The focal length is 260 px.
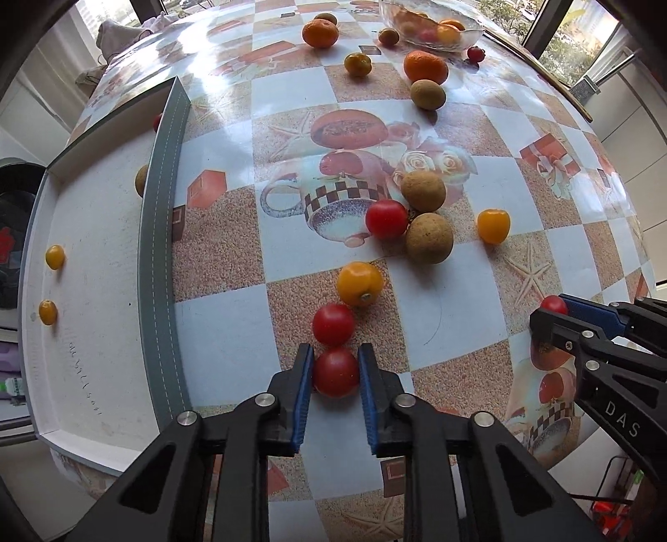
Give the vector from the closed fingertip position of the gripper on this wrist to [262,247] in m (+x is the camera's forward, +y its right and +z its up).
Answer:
(0.007, -0.041, 0.055)

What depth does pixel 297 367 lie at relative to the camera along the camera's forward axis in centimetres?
9.9

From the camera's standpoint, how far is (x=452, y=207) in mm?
142

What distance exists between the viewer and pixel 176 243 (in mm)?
138

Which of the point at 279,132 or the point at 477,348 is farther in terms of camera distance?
the point at 279,132

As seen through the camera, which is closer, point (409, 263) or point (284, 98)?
point (409, 263)

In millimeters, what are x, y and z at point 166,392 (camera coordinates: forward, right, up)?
(98, -83, -53)

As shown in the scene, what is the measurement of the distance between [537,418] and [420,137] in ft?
0.68

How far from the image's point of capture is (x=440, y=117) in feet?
0.52

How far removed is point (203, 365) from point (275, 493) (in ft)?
0.28

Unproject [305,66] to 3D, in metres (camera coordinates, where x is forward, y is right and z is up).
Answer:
(0.169, -0.028, 0.199)

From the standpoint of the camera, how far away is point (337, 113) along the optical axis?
15.6 cm

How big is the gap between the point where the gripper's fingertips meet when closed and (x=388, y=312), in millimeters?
34

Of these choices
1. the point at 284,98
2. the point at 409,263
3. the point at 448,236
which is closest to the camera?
the point at 448,236

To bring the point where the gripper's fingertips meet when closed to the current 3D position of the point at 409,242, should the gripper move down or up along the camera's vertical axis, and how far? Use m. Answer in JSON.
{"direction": "up", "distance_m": 0.056}

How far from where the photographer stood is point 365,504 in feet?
0.34

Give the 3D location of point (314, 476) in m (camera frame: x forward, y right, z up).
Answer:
(0.111, -0.011, -0.103)

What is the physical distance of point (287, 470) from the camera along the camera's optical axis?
11.2 cm

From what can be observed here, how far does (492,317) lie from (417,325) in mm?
49

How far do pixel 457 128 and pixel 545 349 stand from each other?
172mm

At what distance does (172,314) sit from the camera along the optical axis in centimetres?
12.5

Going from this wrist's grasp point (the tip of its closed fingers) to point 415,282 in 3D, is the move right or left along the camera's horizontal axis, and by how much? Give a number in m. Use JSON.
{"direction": "right", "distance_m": 0.043}

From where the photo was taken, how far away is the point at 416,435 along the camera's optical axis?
6.2 cm

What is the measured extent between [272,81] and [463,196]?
0.595 feet

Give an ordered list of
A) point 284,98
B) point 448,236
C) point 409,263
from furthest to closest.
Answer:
1. point 284,98
2. point 409,263
3. point 448,236

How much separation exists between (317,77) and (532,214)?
0.20m

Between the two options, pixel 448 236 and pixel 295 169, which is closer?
pixel 448 236
